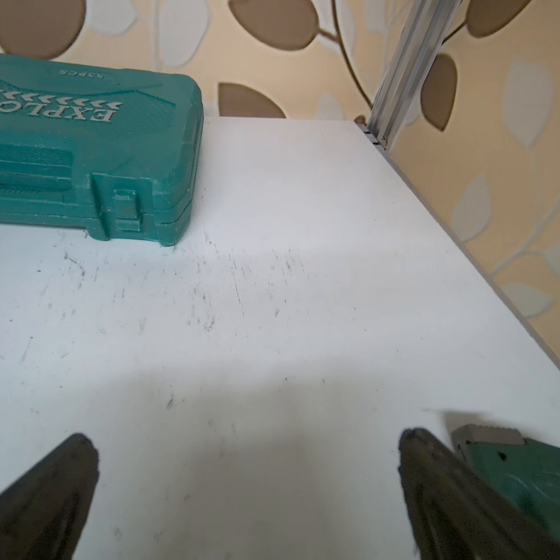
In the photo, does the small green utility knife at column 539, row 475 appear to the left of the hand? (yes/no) no
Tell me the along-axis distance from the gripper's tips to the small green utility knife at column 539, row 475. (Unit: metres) 0.035
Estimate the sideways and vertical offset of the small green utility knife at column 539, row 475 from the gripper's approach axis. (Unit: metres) right by 0.139, down by 0.063
